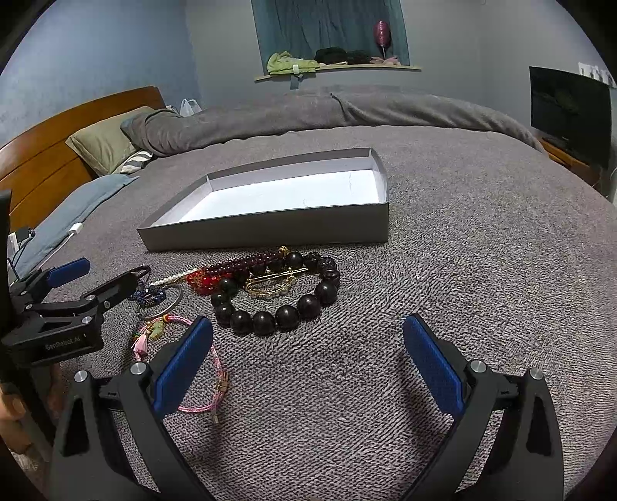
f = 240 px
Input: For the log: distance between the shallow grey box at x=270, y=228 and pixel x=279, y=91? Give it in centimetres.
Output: 231.2
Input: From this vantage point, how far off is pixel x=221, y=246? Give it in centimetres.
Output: 22.8
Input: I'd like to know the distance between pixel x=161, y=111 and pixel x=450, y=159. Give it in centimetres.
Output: 144.5
